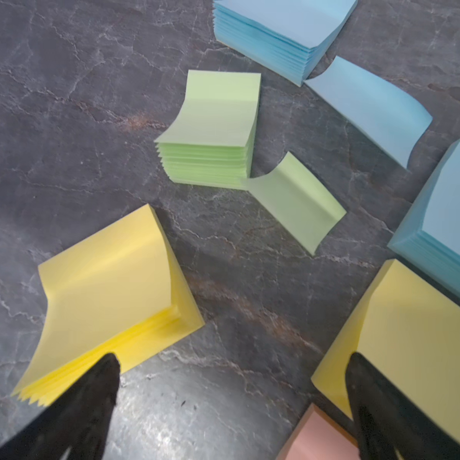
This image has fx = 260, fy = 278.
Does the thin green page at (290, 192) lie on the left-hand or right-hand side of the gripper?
Right, I think.
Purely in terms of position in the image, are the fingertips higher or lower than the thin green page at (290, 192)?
In the image, the fingertips appear lower than the thin green page at (290, 192).
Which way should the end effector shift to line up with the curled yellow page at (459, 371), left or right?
It's right for the curled yellow page at (459, 371).
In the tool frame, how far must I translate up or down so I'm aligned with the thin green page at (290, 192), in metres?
You'd move 0.031 metres up.
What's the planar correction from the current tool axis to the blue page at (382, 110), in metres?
Move the gripper 0.097 metres right and 0.074 metres up.
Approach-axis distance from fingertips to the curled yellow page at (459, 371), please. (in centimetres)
2.0 centimetres in the pointing direction.
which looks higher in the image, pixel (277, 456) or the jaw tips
In the image, the jaw tips appear higher than pixel (277, 456).
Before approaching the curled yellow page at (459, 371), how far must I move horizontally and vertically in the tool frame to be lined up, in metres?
It's 0.111 metres right and 0.028 metres down.
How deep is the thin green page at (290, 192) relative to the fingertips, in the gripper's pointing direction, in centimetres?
I'd say 9.3 centimetres.
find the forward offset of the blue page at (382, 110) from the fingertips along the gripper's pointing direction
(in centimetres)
Roughly 11.7 centimetres ahead of the tips.
